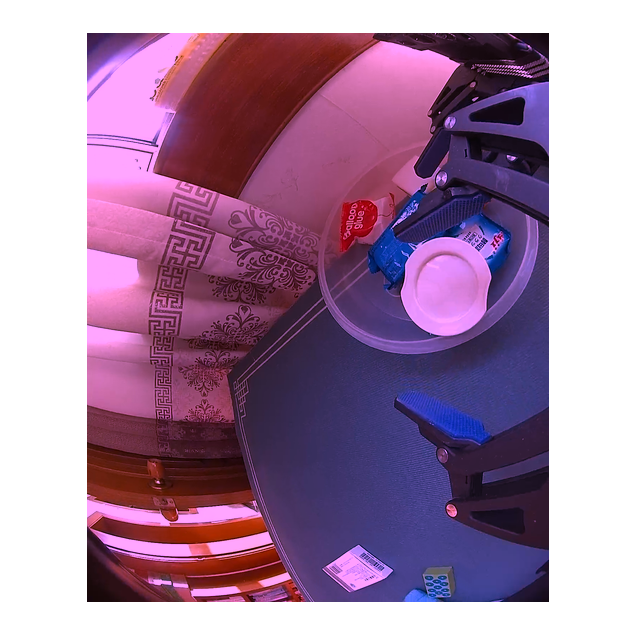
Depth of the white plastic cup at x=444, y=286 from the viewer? 132mm
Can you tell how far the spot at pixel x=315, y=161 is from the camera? 205mm
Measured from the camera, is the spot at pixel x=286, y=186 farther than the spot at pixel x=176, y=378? no
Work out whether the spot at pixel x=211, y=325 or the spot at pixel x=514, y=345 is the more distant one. the spot at pixel x=211, y=325
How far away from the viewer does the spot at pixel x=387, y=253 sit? 186mm
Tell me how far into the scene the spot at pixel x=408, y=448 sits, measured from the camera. 165mm
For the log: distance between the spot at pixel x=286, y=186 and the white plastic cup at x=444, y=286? 207mm
